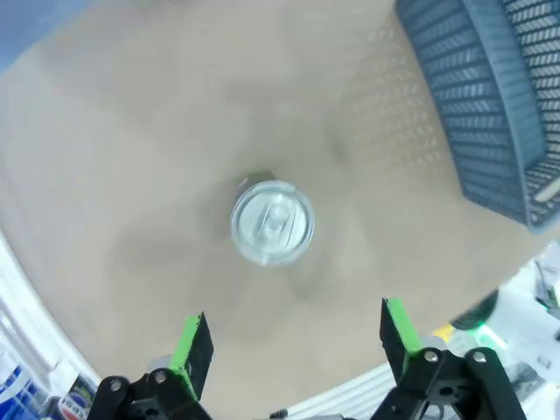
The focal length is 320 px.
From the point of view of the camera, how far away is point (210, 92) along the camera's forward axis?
0.985 feet

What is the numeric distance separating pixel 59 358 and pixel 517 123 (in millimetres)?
739

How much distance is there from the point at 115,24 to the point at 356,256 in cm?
39.2

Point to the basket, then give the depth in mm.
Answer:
[490, 105], 244 mm

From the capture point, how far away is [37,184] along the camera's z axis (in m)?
0.291

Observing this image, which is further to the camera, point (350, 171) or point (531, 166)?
point (531, 166)

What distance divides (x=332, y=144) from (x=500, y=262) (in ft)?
1.083

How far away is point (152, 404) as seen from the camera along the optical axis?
96 mm

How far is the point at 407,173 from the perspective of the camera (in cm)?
35.4

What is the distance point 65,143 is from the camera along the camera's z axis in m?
0.287

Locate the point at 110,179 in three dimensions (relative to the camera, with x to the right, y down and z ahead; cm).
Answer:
(-19.1, -5.1, 30.6)

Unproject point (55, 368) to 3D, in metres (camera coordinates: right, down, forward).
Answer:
(-0.330, 0.204, 0.335)

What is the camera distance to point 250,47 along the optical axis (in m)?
0.294

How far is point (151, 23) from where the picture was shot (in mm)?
270

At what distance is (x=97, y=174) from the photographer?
0.991ft

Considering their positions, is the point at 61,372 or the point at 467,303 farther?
the point at 467,303

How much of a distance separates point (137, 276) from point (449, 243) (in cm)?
39.8

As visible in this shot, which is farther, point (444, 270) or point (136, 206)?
point (444, 270)
